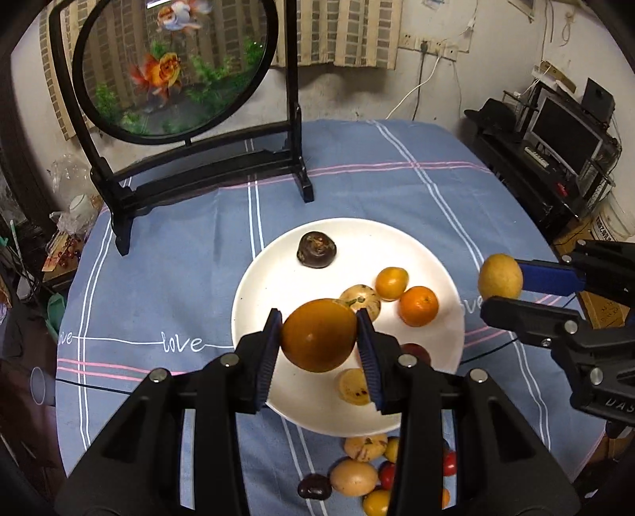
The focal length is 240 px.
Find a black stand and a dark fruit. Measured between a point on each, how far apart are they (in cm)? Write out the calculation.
Black stand: pixel (126, 203), depth ~ 33.7 cm
Dark fruit: pixel (316, 249), depth ~ 28.9 cm
Gap in the image plane ~ 35.6 cm
Depth gap = 33.7 - 28.9 = 4.8 cm
Distance = sqrt(gap in the image plane**2 + depth gap**2) = sqrt(35.6**2 + 4.8**2) = 35.9 cm
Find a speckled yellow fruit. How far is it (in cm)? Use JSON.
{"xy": [501, 274], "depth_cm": 9.1}
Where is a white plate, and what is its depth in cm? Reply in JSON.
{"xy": [274, 282], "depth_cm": 28.3}
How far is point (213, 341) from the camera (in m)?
0.248
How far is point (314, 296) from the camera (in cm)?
28.1
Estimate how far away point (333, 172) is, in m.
0.422
